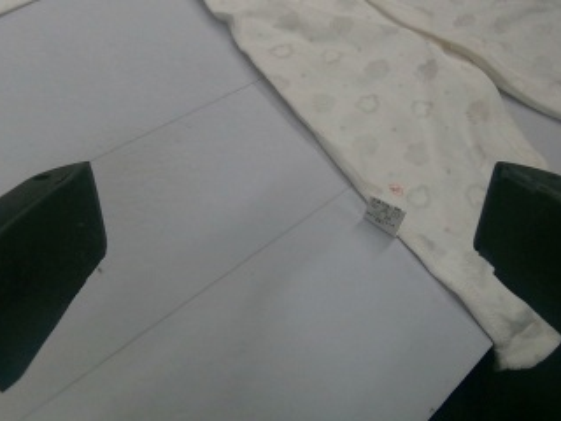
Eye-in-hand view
From the lens, the leg at [418, 149] is about 237 millimeters away.
The distance from the camera to the small care label at [386, 216] comes out to 200 millimeters.
The actual distance between the leg at [418, 149] and the small care label at [386, 216] is close to 62 millimeters.
Between point [60, 388] and point [376, 334], the one that lies farther from the camera is point [376, 334].
The 3D distance between point [521, 53] and point [53, 297] comes to 346 millimeters.
